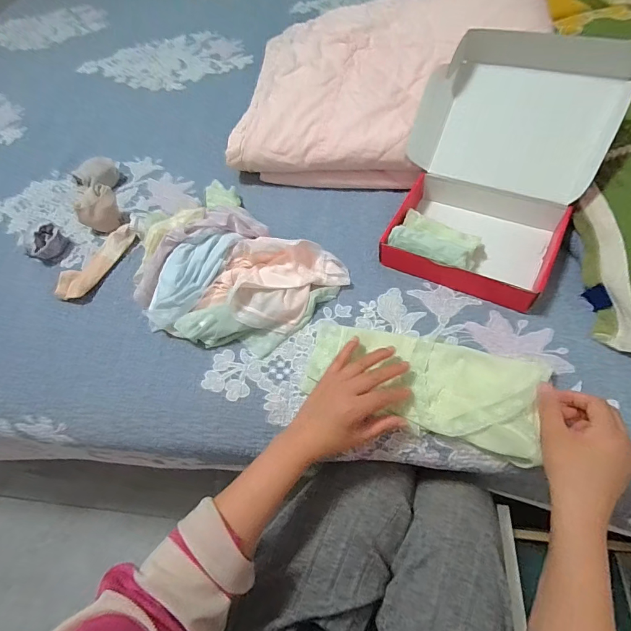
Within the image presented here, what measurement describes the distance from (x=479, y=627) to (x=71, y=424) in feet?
1.710

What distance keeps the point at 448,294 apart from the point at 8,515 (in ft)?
3.339

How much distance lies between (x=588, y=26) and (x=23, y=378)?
0.959m

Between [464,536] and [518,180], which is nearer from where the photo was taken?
[464,536]

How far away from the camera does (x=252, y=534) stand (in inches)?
14.27

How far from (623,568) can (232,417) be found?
68.9 cm

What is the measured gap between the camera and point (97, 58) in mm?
764

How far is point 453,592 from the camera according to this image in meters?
0.405

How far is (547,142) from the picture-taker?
493mm

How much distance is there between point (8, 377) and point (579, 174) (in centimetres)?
78.2

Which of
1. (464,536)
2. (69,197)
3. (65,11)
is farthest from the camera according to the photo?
(65,11)

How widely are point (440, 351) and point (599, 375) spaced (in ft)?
0.566

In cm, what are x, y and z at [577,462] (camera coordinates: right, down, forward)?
(22.7, 12.8, 32.9)

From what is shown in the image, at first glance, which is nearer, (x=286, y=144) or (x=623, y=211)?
(x=623, y=211)

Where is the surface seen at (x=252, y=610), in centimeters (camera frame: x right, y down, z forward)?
(-7.0, 32.4, 40.1)

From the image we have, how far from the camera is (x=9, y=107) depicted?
66.1 centimetres

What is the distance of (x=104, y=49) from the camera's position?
30.65 inches

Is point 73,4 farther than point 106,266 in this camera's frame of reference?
Yes

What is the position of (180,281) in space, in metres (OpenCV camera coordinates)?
(-0.178, -0.045, 0.472)

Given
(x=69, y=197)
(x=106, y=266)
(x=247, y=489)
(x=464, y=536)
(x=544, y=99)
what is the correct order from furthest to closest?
1. (x=69, y=197)
2. (x=106, y=266)
3. (x=544, y=99)
4. (x=464, y=536)
5. (x=247, y=489)

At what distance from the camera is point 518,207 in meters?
0.539

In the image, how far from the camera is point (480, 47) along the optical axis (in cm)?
48.1

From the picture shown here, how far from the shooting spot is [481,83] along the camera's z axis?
499 mm
